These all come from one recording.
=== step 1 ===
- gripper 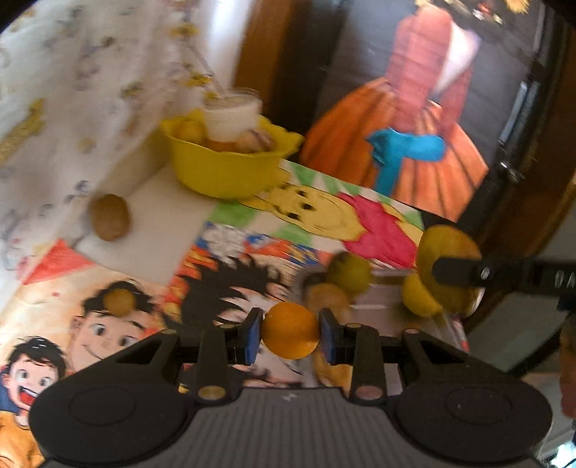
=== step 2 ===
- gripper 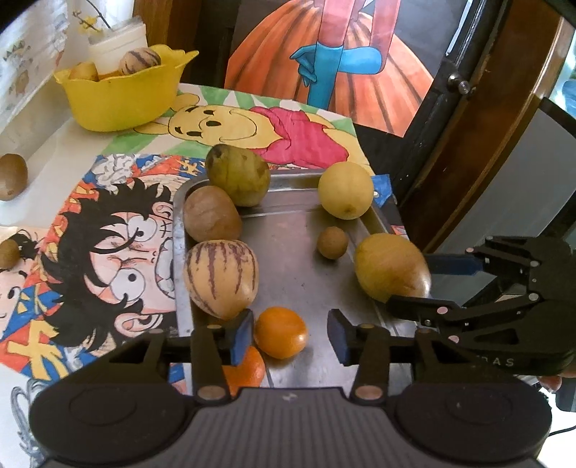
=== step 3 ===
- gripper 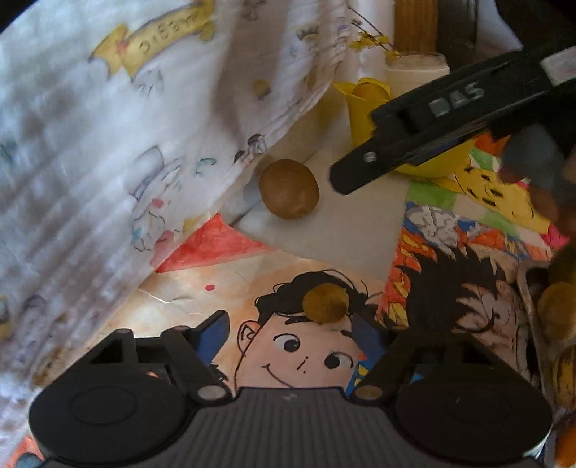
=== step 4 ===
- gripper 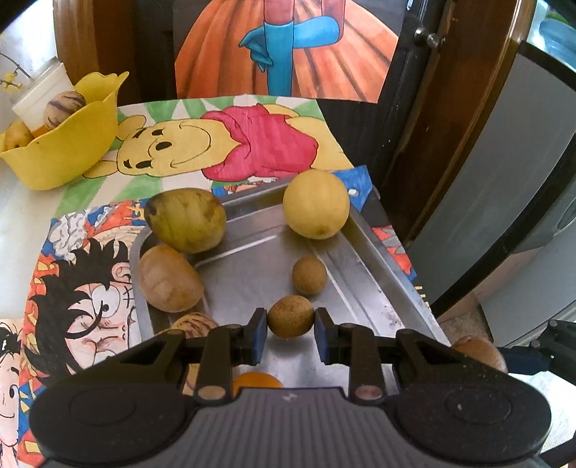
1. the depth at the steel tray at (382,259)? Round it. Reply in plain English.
21 cm, roughly.
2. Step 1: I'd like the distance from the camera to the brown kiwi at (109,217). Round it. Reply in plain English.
About 26 cm from the camera.
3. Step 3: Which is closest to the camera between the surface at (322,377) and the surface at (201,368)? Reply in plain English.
the surface at (201,368)
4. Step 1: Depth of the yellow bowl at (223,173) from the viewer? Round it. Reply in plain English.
Roughly 34 cm from the viewpoint.
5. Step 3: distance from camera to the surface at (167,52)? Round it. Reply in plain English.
Roughly 9 cm from the viewpoint.
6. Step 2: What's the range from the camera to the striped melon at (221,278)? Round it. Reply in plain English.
About 15 cm from the camera.
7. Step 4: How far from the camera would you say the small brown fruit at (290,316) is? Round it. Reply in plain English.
About 14 cm.
